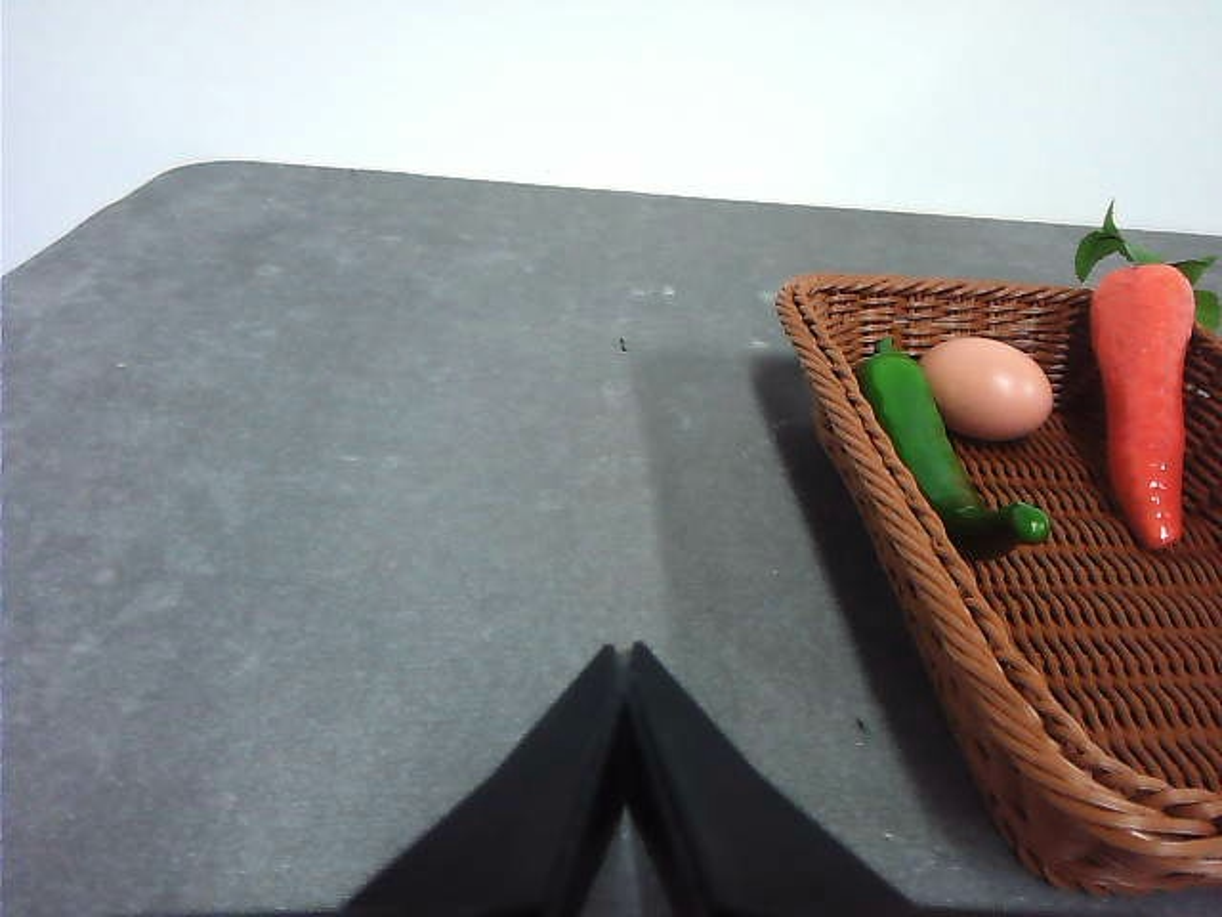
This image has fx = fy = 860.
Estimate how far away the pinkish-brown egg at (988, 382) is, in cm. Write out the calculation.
Real span ≈ 4.8 cm
Edges: (971, 337), (1011, 438)
Span in pixels = √((1011 − 971)² + (438 − 337)²) = 109 px
Distance = focal length × real span / span in pixels = 860 × 4.8 / 109 = 37.9 cm
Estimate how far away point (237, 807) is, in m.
0.23
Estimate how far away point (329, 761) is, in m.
0.24
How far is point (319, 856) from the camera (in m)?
0.22
